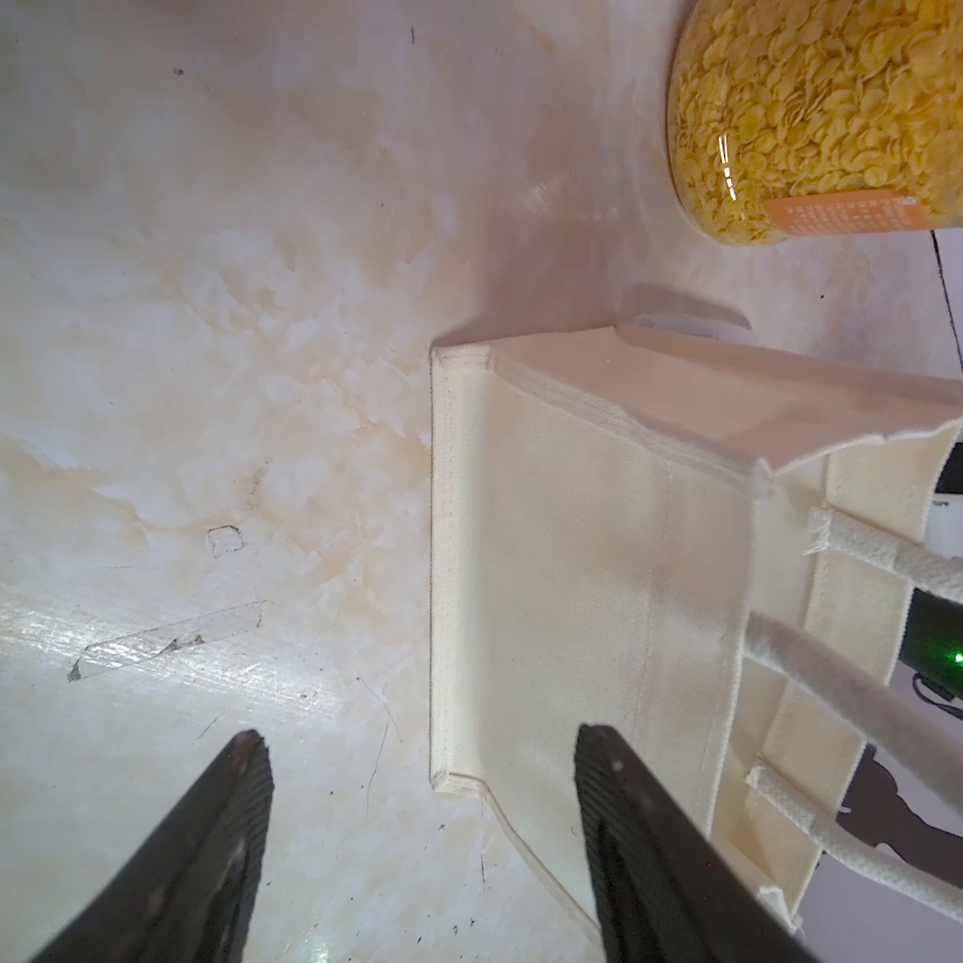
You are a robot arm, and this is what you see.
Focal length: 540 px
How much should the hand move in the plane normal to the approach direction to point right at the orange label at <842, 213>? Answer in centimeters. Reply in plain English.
To center the orange label at <842, 213> on the tool axis, the gripper moves 20.1 centimeters to the right and 7.2 centimeters up.

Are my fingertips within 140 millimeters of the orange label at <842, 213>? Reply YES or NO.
NO

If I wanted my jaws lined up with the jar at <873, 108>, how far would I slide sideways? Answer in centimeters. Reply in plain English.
The off-center distance of the jar at <873, 108> from the gripper centerline is 18.4 centimeters to the right.

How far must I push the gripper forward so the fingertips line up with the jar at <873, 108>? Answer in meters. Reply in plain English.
Ignoring sideways offset, the jar at <873, 108> is ahead of the fingertips along the approach axis by 0.190 meters.

